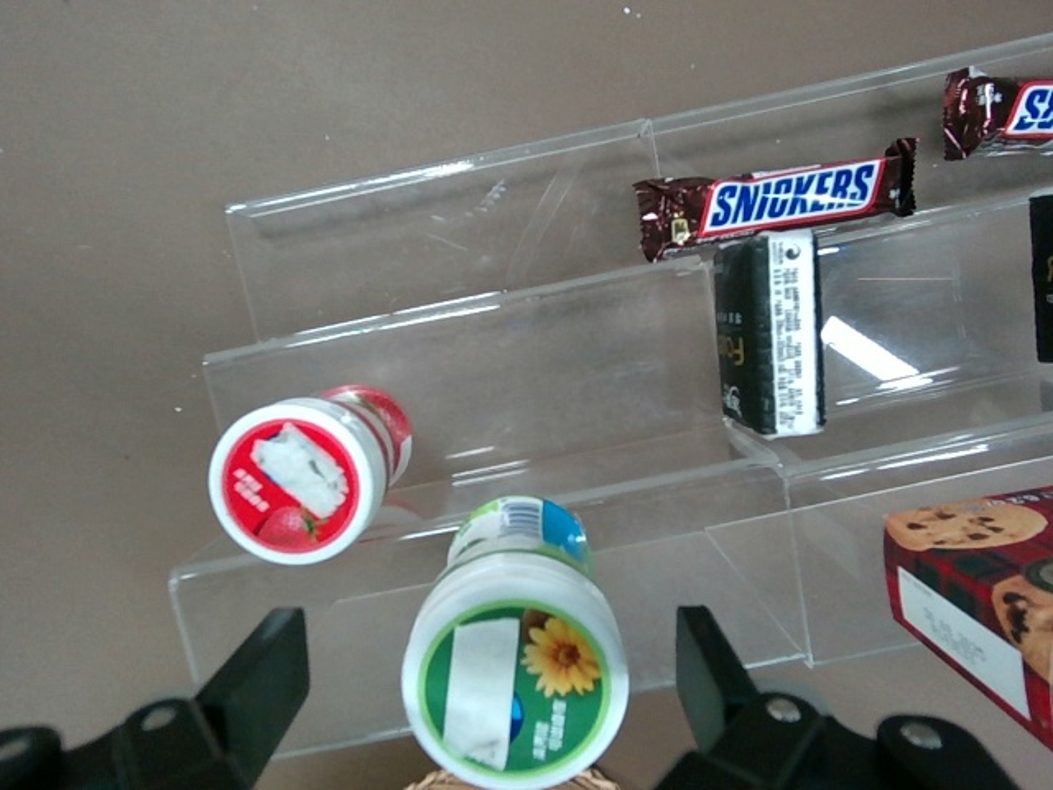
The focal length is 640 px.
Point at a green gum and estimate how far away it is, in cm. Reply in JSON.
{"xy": [515, 672], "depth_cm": 14.8}
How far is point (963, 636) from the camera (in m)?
0.186
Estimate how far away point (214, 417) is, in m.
0.379
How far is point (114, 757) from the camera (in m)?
0.089
